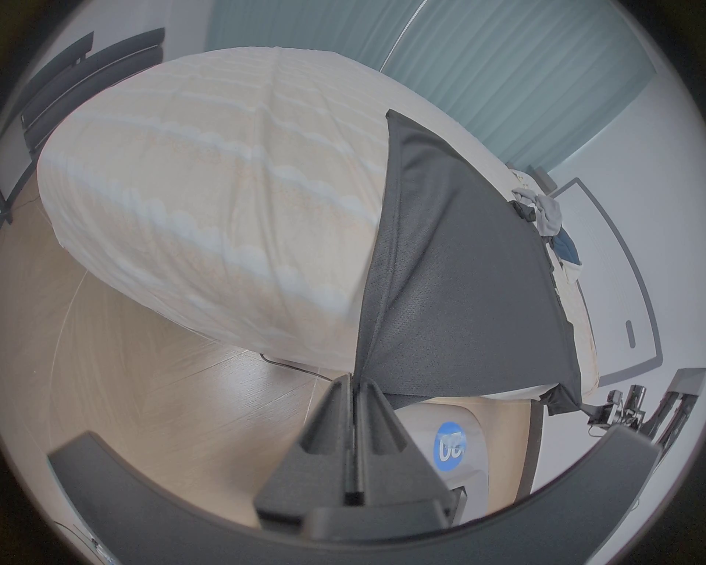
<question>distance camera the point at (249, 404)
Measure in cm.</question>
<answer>It's about 37.8cm away.</answer>
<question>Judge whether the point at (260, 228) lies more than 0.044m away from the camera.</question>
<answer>Yep</answer>
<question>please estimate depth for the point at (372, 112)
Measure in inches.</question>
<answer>Approximately 10.5in.</answer>
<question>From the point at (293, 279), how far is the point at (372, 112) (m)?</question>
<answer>About 0.347m apart.</answer>
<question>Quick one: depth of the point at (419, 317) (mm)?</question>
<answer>About 133mm from the camera.</answer>
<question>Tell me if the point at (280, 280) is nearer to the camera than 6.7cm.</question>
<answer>Nope</answer>
